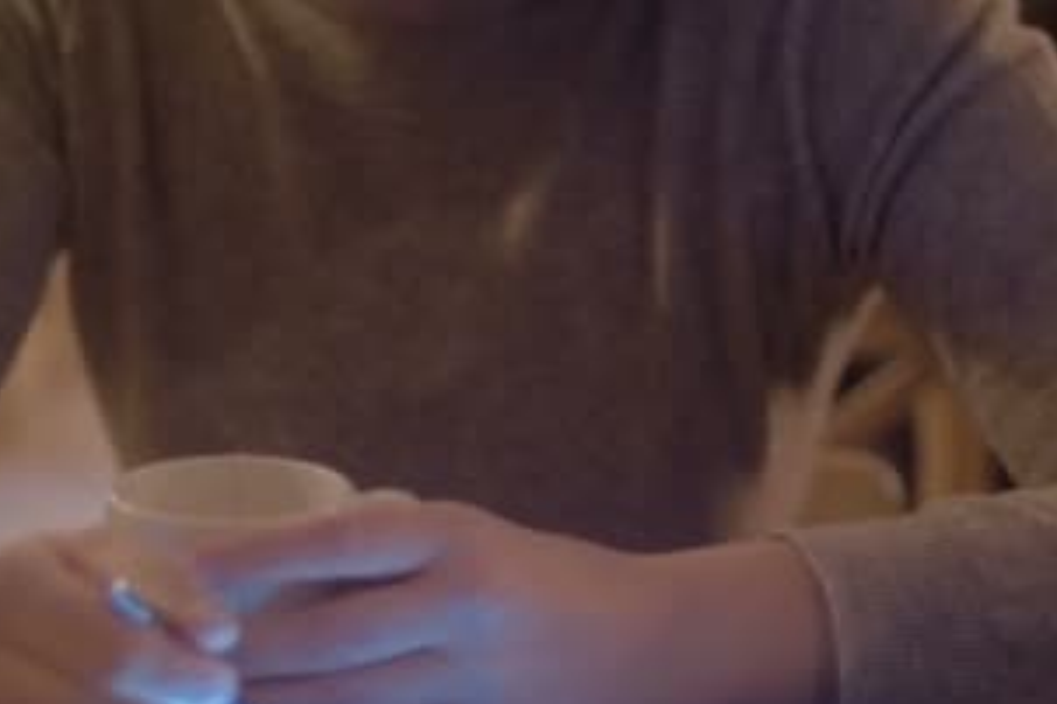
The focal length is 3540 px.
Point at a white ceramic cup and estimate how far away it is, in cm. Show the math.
Location: (218, 495)
Endpoints: (106, 509), (355, 485)
Size in the image = √((355 − 106)² + (509 − 485)²) = 250 px
Actual size ≈ 8.1 cm
Depth = focal length × actual size / size in the image = 3540 × 8.1 / 250 = 114.7 cm
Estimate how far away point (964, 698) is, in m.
1.247
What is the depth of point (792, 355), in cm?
160.3
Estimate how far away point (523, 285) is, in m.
1.547
